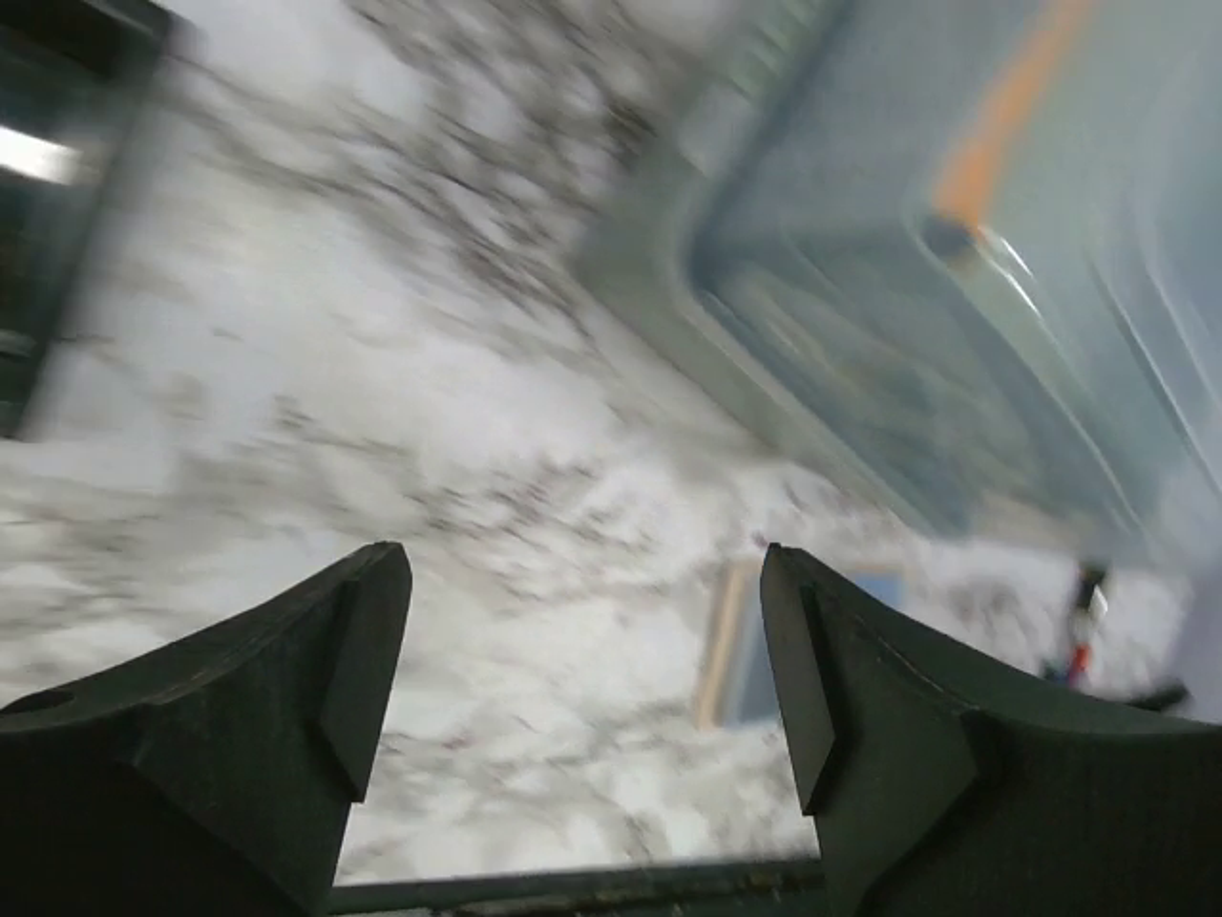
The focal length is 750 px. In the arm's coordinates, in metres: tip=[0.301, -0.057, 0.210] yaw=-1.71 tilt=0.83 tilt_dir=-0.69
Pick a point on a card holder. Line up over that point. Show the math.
Card holder: pixel (56, 79)
Spot straight below the gripper: (370, 432)
Error right in the image ≈ -0.089 m
Error up in the image ≈ 0.111 m
Image right, in the arm's axes = (cos(yaw), sin(yaw)) = (cos(-1.71), sin(-1.71)) = (-0.139, -0.990)
Image up, in the arm's axes = (-sin(yaw), cos(yaw)) = (0.990, -0.139)
Move = error right × image right + error up × image up = -0.089 × (-0.139, -0.990) + 0.111 × (0.990, -0.139) = (0.122, 0.073) m
Target = tip + move = (0.301, -0.057) + (0.122, 0.073) = (0.423, 0.016) m
Distance to move = √(0.122² + 0.073²) = 0.142 m
Lined up before the move (within 0.02 m)? 0.142 ≥ 0.02, so no
